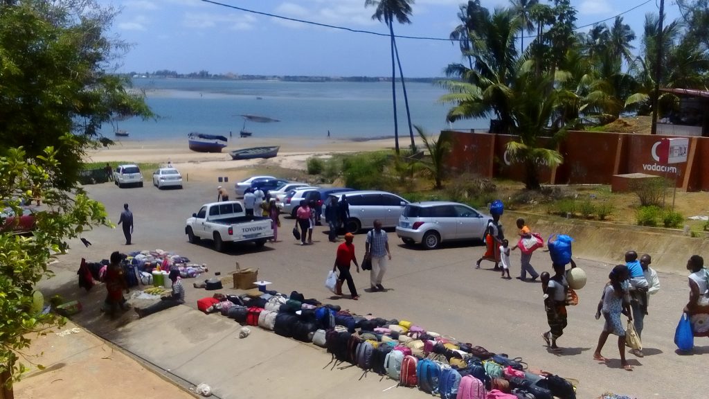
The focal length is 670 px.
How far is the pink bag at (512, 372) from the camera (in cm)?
864.1
